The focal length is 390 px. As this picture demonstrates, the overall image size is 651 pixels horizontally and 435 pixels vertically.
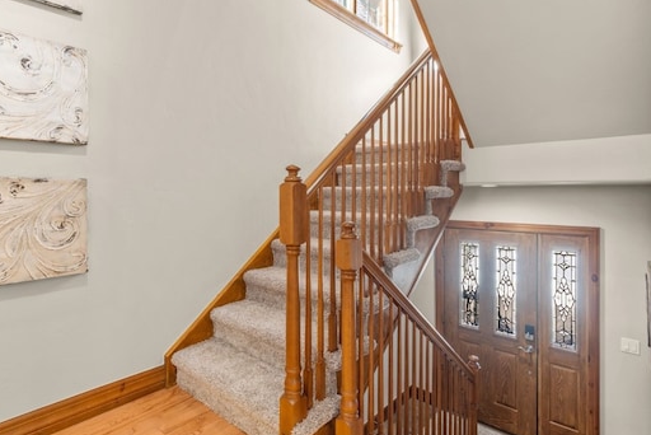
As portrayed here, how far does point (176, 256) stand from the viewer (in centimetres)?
223

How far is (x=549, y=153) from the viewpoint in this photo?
2.74 metres

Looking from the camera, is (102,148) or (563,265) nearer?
(102,148)

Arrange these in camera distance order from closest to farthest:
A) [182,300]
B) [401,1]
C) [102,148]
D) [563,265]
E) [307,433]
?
1. [307,433]
2. [102,148]
3. [182,300]
4. [563,265]
5. [401,1]

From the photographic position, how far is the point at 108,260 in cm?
194

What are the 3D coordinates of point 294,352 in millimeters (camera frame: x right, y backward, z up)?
(-129, -1620, -552)

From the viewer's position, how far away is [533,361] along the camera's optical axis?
383 cm

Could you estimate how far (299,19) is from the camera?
3054mm

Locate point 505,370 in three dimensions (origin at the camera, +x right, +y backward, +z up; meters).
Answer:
(1.79, -4.01, -1.52)

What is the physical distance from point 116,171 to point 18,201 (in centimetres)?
44

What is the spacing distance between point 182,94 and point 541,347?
378 cm

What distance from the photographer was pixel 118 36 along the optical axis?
75.9 inches

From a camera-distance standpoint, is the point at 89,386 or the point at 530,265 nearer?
the point at 89,386

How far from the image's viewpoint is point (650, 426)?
10.8 ft

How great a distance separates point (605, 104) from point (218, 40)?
2.34 m

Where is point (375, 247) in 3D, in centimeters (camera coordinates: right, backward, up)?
(30, -237, -18)

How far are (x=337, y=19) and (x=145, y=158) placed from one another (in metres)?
2.30

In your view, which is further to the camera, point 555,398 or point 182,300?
point 555,398

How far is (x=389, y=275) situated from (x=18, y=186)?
1.89 metres

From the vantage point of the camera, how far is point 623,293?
3370 millimetres

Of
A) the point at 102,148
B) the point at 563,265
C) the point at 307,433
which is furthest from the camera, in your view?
the point at 563,265

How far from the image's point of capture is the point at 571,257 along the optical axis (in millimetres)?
3616

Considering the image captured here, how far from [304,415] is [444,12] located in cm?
221
